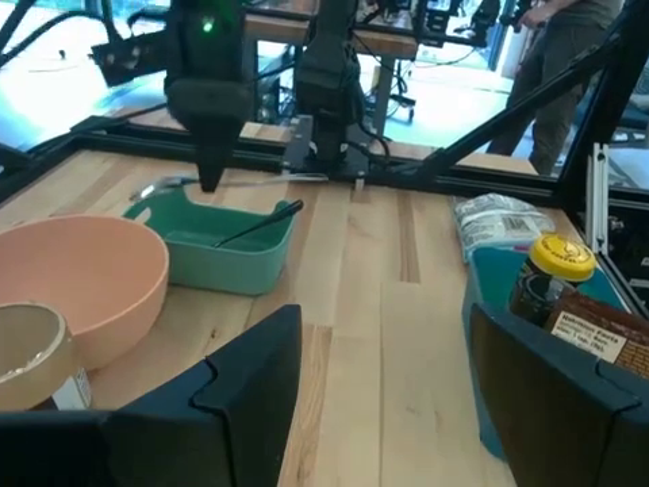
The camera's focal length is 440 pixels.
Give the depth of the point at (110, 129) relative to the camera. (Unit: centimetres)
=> roughly 69.5 centimetres
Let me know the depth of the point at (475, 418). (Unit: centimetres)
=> roughly 33.2 centimetres
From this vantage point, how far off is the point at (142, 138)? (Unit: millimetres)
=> roughly 687 millimetres
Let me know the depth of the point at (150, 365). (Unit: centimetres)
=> roughly 35.6 centimetres
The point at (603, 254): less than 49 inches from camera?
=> yes
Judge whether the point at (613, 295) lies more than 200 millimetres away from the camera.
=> yes
